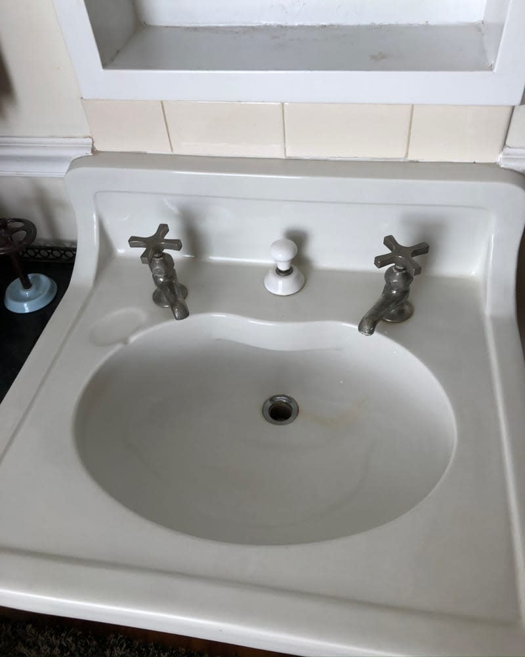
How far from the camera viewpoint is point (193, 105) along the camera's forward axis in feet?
2.35

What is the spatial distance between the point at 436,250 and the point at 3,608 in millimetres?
1109

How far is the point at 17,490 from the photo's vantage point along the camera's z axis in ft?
2.00

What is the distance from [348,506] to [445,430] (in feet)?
0.49

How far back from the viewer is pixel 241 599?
51 cm

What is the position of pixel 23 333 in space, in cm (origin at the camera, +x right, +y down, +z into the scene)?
(-37, 1, 85)

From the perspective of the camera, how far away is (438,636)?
481mm

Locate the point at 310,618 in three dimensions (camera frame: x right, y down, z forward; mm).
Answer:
(43, 264, 498)

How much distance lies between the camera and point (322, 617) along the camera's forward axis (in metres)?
0.50

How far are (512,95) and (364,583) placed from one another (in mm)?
556

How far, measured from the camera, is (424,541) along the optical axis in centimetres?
54

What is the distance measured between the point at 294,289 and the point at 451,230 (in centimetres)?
23

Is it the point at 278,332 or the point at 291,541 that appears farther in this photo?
the point at 278,332

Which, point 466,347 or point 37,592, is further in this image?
point 466,347

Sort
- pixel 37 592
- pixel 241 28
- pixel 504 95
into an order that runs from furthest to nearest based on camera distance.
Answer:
pixel 241 28 → pixel 504 95 → pixel 37 592

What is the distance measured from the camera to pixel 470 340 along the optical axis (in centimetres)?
71

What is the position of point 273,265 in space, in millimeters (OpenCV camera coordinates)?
(17, -96, 828)

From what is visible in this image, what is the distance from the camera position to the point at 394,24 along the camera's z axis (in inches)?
28.8

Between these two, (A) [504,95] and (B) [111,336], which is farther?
(B) [111,336]

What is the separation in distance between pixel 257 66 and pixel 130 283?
0.36 meters

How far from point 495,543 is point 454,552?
4cm

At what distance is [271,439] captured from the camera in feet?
2.54

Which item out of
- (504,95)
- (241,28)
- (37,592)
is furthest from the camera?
(241,28)
